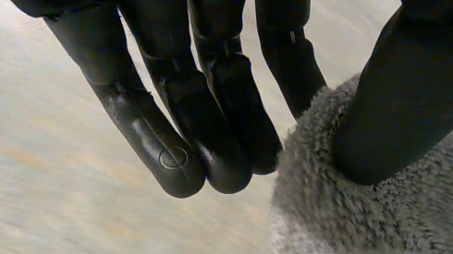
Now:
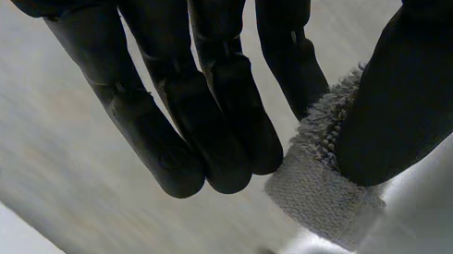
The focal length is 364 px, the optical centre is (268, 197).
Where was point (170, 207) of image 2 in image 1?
out of view
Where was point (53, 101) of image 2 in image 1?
[109, 229]
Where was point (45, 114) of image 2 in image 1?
[106, 243]
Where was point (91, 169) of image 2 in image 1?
out of view
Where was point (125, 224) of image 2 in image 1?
out of view
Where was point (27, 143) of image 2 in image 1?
out of view
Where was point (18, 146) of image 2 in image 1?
out of view
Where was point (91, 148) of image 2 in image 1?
out of view
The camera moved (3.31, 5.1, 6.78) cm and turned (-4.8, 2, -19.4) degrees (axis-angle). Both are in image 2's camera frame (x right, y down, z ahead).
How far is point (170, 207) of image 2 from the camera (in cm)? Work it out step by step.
In image 1: out of view, so can't triangulate
Depth by eye: about 58.1 cm
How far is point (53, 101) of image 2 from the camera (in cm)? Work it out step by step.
In image 1: (109, 229)
Lens distortion: small
Without the rotation = (109, 229) rotated by (4.8, -2, 19.4) degrees = (97, 142)
Shift in x = 97 - 53 = 44 px
Pixels from centre = 97 - 268 = -171 px
Depth = (focal length * move right - pixels from centre * move ahead) / shift = (364 * 3.31 - (-171) * 6.78) / 44 = (1204.84 - (-1159.38)) / 44 = 2364.22 / 44 = 53.7 cm
